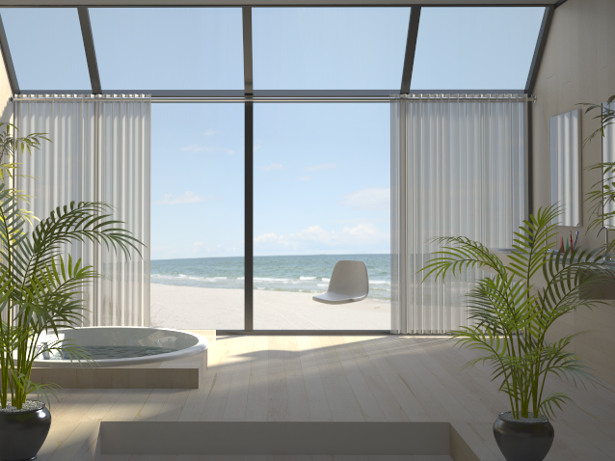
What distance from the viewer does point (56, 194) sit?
7.33 m

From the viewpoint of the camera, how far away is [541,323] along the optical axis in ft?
12.6

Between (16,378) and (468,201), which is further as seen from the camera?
(468,201)

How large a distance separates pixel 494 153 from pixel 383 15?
35.4 ft

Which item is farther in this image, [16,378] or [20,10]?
[20,10]

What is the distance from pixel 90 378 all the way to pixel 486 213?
3.79 metres

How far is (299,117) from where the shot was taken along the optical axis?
1773cm

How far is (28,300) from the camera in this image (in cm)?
377

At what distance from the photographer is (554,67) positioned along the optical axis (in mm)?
6939

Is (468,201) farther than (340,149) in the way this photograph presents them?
No

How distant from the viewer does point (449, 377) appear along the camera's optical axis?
5755 millimetres

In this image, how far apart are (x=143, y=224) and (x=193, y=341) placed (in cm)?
142

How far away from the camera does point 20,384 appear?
3.71 meters

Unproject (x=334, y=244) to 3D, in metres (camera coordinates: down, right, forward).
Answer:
(0.28, 0.56, 17.80)

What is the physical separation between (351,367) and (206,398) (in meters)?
1.34

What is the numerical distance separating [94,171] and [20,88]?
382 inches

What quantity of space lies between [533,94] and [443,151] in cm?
93

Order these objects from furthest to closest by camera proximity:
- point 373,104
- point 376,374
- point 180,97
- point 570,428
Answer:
point 373,104, point 180,97, point 376,374, point 570,428

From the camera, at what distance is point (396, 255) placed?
293 inches

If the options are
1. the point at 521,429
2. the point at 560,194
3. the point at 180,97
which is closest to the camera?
the point at 521,429

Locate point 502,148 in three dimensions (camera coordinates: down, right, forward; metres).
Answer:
(-0.72, 1.69, 7.46)

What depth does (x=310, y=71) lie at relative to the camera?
17.7m

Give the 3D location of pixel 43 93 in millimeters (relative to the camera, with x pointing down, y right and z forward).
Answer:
(-1214, -2333, 7394)
